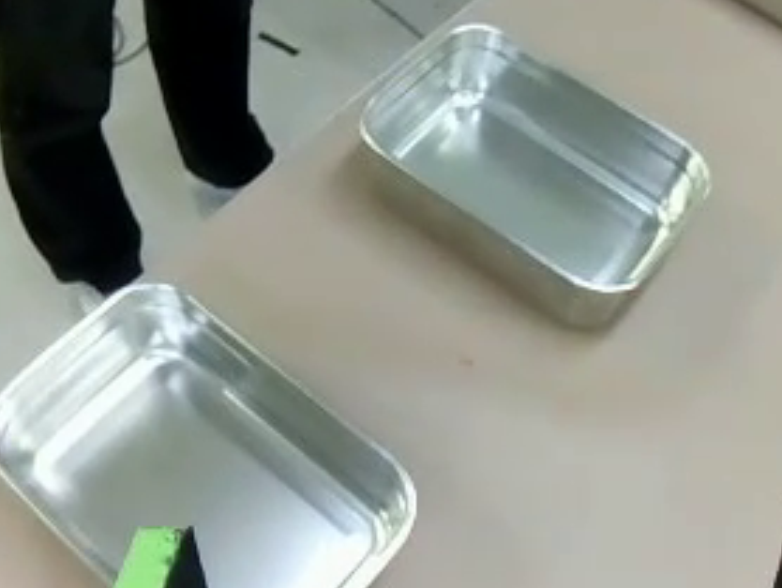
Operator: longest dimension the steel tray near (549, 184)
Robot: 0.187 meters
